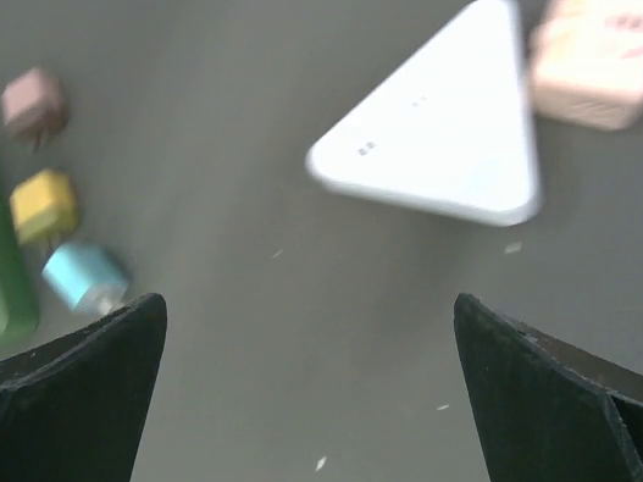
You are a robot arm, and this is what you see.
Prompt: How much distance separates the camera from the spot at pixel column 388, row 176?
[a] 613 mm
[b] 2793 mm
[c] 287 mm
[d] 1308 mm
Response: [c]

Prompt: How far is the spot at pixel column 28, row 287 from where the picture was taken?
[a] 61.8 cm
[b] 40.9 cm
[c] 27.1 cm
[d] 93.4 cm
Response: [b]

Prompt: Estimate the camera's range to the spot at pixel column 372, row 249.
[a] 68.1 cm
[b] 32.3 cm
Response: [b]

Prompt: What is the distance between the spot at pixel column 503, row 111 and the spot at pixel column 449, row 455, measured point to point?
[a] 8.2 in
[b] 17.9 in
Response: [a]

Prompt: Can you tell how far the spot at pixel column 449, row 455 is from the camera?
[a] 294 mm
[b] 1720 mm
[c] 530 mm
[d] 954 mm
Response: [a]

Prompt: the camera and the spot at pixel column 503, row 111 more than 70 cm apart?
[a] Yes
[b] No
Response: [b]

